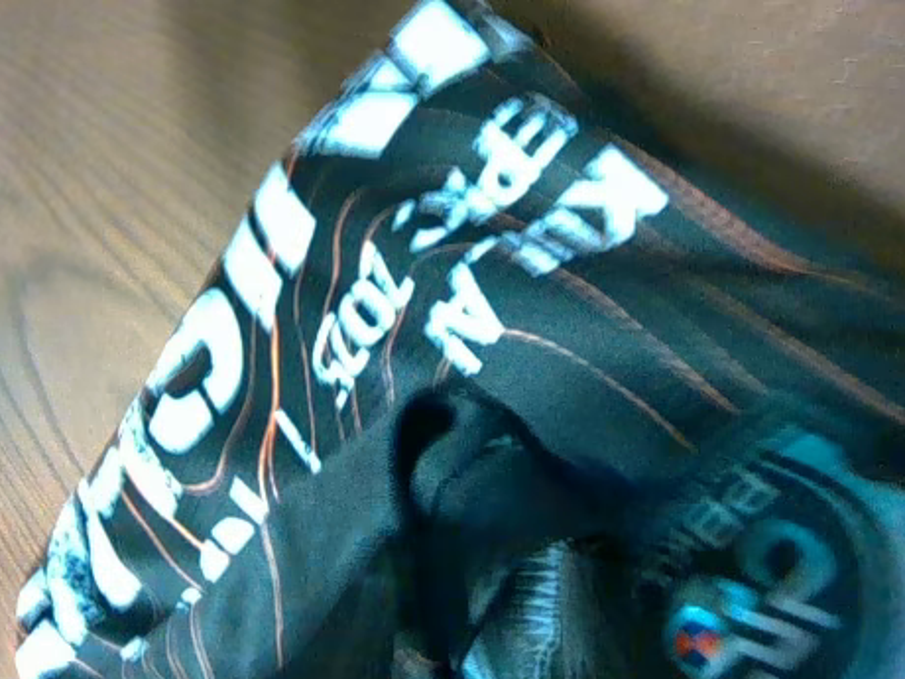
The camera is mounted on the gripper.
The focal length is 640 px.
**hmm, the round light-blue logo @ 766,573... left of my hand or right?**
right

